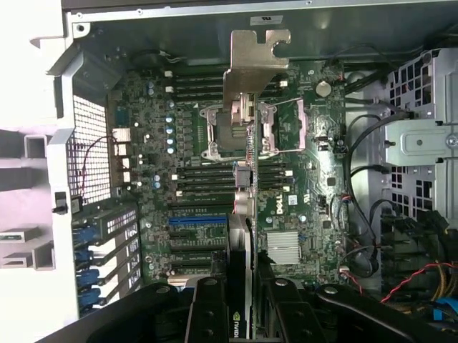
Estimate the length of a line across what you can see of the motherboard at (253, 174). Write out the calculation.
Real size ≈ 29.6 cm
Edge pixels: (119, 180), (342, 171)
Size in the image = √((342 - 119)² + (180 - 171)²) = 223 px
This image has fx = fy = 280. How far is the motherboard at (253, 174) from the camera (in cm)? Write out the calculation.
Distance = focal length · real size / size in the image = 280 · 29.6 / 223 = 37.2 cm
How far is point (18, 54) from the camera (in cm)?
40.1
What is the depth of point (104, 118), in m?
0.34
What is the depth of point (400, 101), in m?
0.35
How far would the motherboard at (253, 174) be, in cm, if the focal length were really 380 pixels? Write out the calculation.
Distance = focal length · real size / size in the image = 380 · 29.6 / 223 = 50.4 cm
